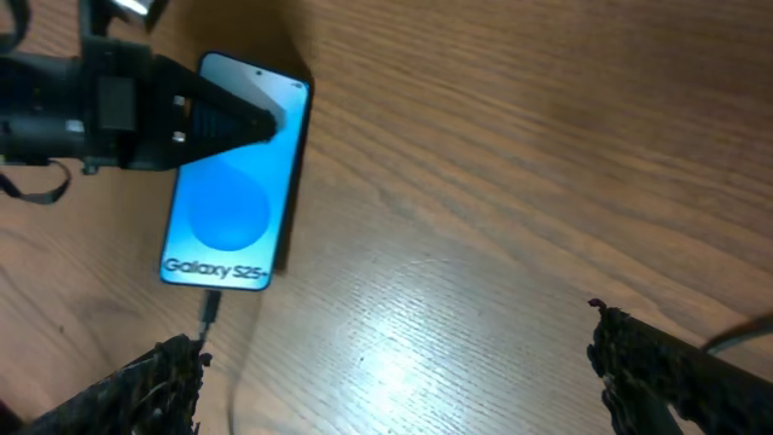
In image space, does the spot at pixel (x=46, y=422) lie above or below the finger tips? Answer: below
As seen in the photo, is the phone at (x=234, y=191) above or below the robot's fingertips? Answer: above
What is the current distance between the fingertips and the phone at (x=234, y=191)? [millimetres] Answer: 212 millimeters
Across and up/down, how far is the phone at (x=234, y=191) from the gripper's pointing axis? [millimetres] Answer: 104 millimeters left / 27 millimeters down
